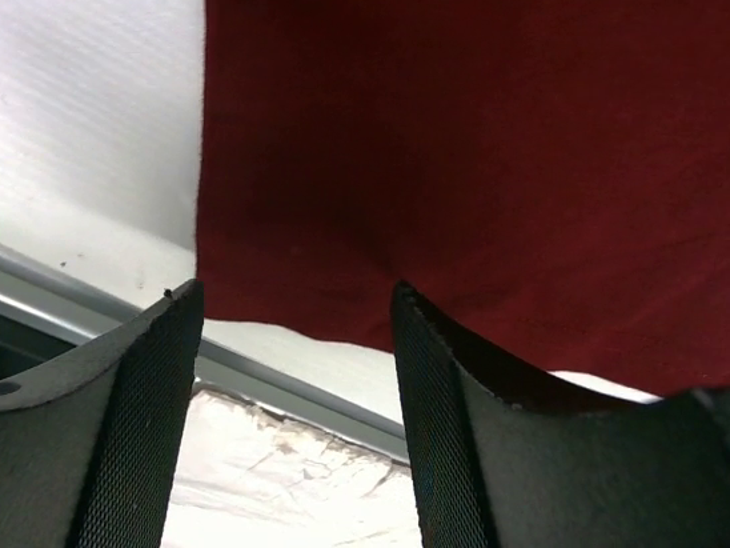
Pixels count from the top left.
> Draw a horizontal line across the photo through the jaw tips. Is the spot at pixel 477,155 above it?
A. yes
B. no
A
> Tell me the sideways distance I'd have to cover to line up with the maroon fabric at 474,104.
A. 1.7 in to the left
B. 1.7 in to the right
B
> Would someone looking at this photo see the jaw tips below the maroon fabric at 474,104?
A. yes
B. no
A
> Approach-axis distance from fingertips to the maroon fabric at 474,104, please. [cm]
2.1 cm
